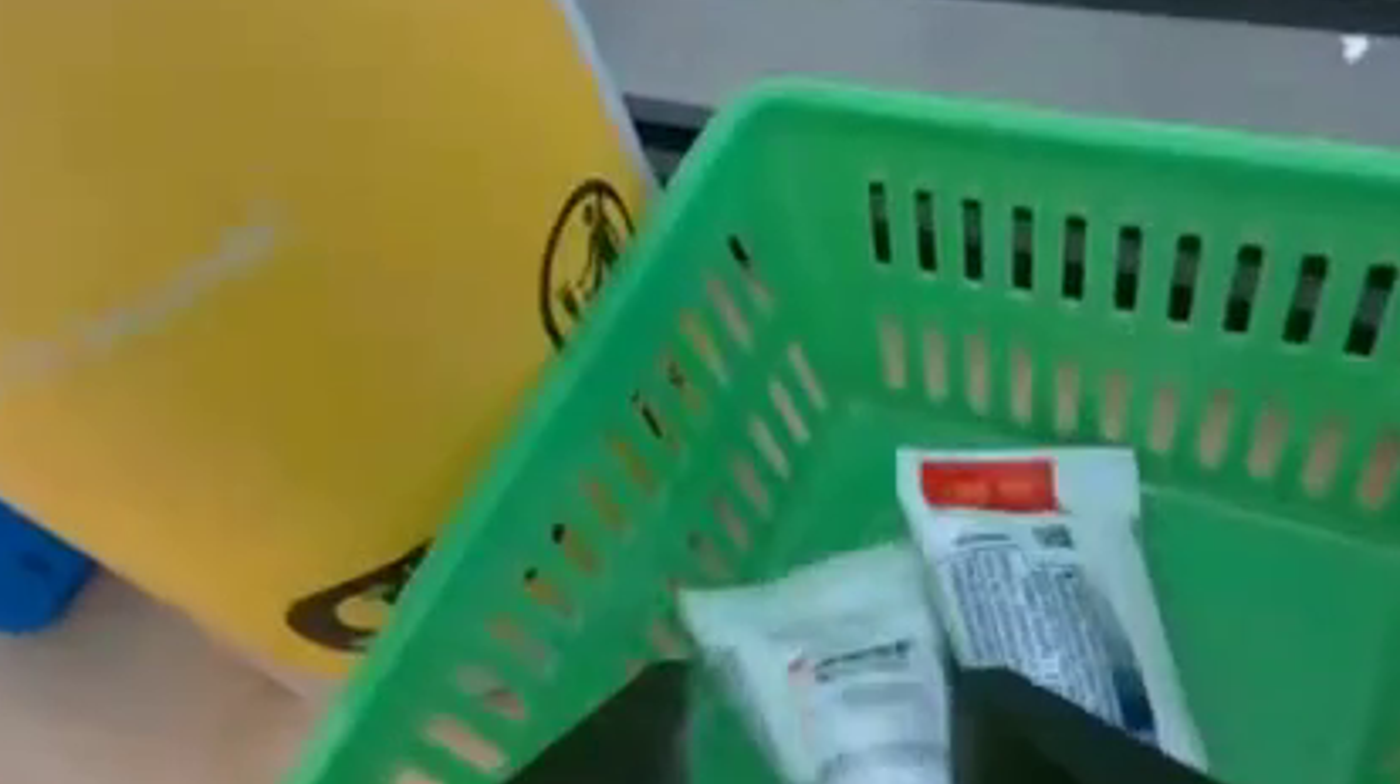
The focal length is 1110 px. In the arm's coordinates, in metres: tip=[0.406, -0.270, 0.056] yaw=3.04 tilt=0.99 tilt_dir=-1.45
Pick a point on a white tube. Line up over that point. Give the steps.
White tube: at (860, 762)
Spot straight below the gripper: (858, 771)
Offset right in the picture ≈ 0.000 m
Offset up in the picture ≈ 0.002 m
Picture right, in the arm's axes = (cos(yaw), sin(yaw)) = (cos(3.04), sin(3.04)) = (-0.995, 0.101)
Picture up, in the arm's axes = (-sin(yaw), cos(yaw)) = (-0.101, -0.995)
Move = offset right * picture right + offset up * picture up = 0.000 * (-0.995, 0.101) + 0.002 * (-0.101, -0.995) = (0.000, -0.002) m
New position = tip + move = (0.406, -0.270) + (0.000, -0.002) = (0.406, -0.272) m
Length of the move = sqrt(0.000^2 + (-0.002)^2) = 0.002 m
Already lined up (within 0.02 m)? 0.002 < 0.02, so yes
